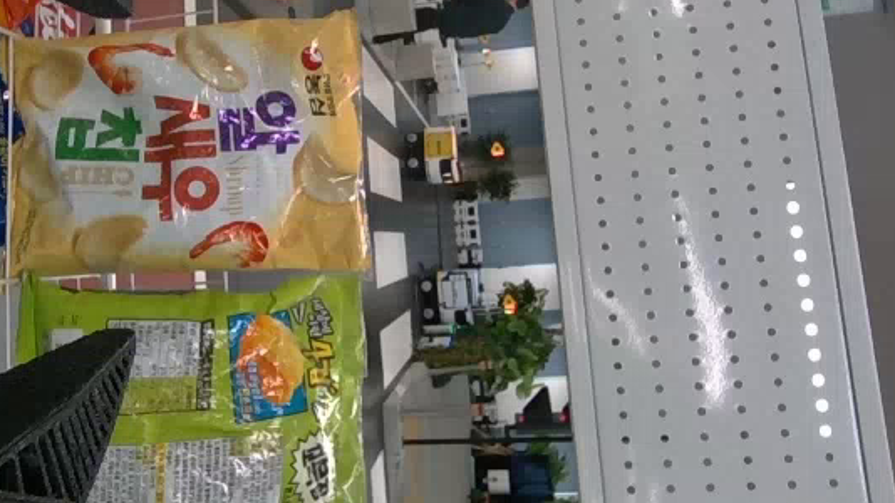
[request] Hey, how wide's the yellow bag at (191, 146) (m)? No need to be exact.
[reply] My estimate is 0.22 m.
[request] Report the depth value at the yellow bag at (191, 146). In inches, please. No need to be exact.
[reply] I'd say 17 in.
